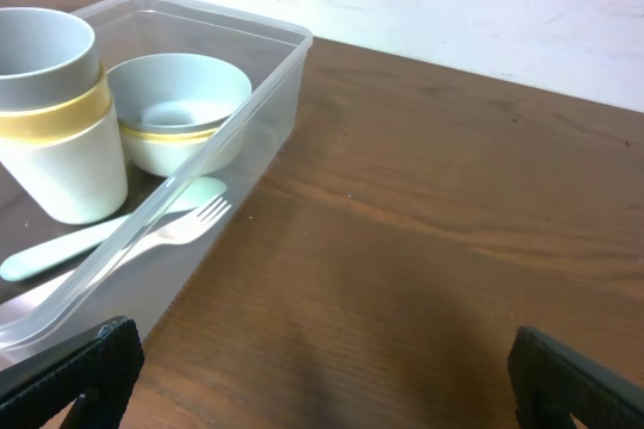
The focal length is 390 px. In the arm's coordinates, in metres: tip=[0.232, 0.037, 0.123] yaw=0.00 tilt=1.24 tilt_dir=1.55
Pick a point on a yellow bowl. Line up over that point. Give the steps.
Yellow bowl: pixel (41, 125)
Going straight down, the gripper lands: below the picture
Error right in the picture ≈ -0.146 m
Error up in the picture ≈ 0.131 m
Picture right, in the arm's axes = (cos(yaw), sin(yaw)) = (cos(0.00), sin(0.00)) = (1.000, 0.000)
Picture up, in the arm's axes = (-sin(yaw), cos(yaw)) = (0.000, 1.000)
Move = error right × picture right + error up × picture up = -0.146 × (1.000, 0.000) + 0.131 × (0.000, 1.000) = (-0.146, 0.131) m
Target = tip + move = (0.232, 0.037) + (-0.146, 0.131) = (0.086, 0.168) m
Distance to move = √((-0.146)² + 0.131²) = 0.196 m
Lined up before the move (within 0.02 m)? 0.196 ≥ 0.02, so no
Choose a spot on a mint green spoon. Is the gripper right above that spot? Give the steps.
Mint green spoon: pixel (28, 262)
Going straight down, the gripper lands: below the picture
Error right in the picture ≈ -0.183 m
Error up in the picture ≈ 0.112 m
Picture right, in the arm's axes = (cos(yaw), sin(yaw)) = (cos(0.00), sin(0.00)) = (1.000, 0.000)
Picture up, in the arm's axes = (-sin(yaw), cos(yaw)) = (0.000, 1.000)
Move = error right × picture right + error up × picture up = -0.183 × (1.000, 0.000) + 0.112 × (0.000, 1.000) = (-0.183, 0.112) m
Target = tip + move = (0.232, 0.037) + (-0.183, 0.112) = (0.049, 0.149) m
Distance to move = √((-0.183)² + 0.112²) = 0.215 m
Lined up (within 0.02 m)? 0.215 ≥ 0.02, so no
